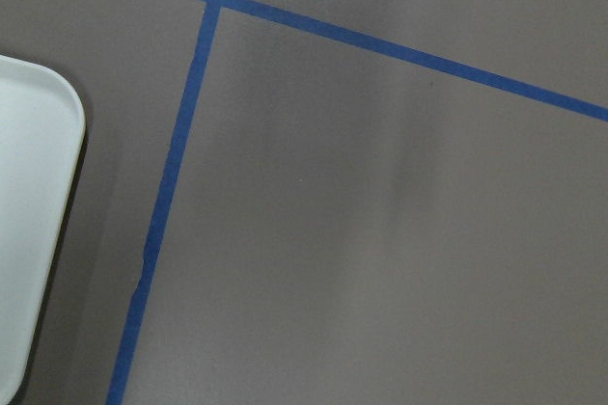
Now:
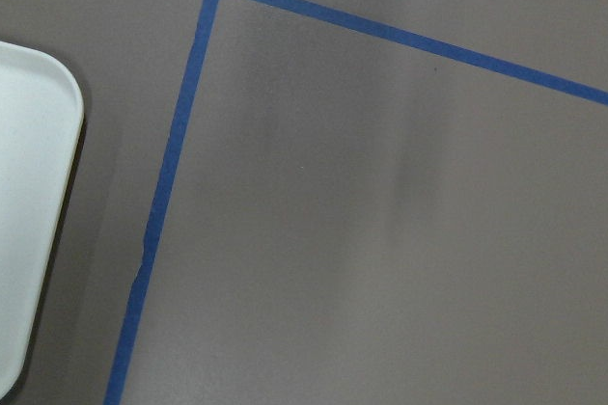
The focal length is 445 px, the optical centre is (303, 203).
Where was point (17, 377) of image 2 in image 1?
[16, 391]
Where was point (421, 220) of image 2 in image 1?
[417, 232]
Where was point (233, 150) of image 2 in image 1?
[232, 163]
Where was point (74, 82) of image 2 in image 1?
[76, 96]
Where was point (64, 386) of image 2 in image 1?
[63, 398]
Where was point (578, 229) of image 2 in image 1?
[572, 240]
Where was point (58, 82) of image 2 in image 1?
[59, 96]
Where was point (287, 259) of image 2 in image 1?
[285, 271]
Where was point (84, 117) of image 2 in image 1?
[85, 130]
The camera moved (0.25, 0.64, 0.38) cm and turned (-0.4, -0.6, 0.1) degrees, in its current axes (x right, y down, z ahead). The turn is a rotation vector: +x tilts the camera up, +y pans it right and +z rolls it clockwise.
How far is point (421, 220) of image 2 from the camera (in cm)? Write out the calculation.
Same point in image 1: (417, 232)
Lens distortion: small
Without the rotation = (417, 232) rotated by (0.4, 0.6, -0.1) degrees = (422, 229)
Parallax in y = 229 − 220 = 9 px, too small to triangulate
Depth by eye ≈ 32.0 cm
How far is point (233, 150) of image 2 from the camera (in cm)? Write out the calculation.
Same point in image 1: (232, 163)
Lens distortion: small
Without the rotation = (232, 163) rotated by (0.4, 0.6, -0.1) degrees = (237, 160)
Parallax in y = 160 − 150 = 10 px
Pixels from centre = 160 − 203 = -43 px
Depth = (focal length × move down − pixels from centre × move ahead) / parallax = (445 × 0.64 − (-43) × 0.38) / 10 = (284.8 − (-16.34)) / 10 = 301.14 / 10 = 30.1 cm
